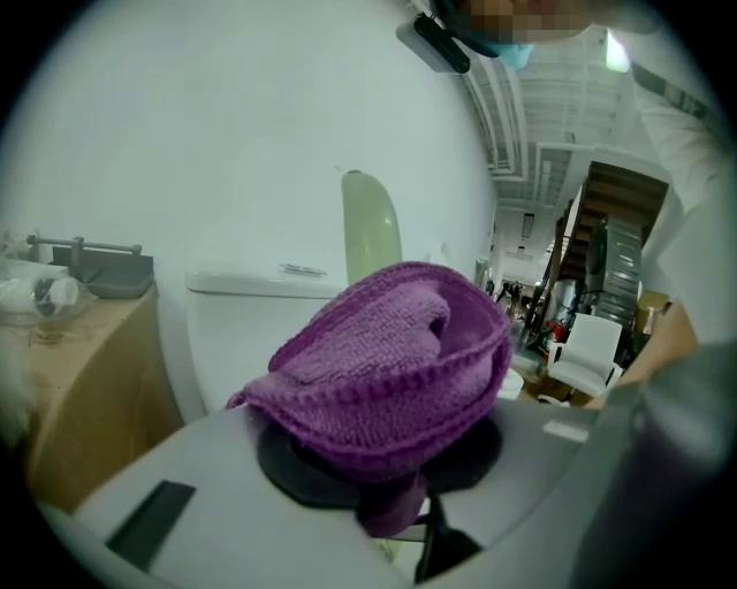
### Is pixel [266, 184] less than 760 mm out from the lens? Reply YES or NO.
YES

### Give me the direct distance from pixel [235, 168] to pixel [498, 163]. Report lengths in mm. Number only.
2930

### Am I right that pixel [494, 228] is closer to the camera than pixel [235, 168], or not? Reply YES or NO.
NO

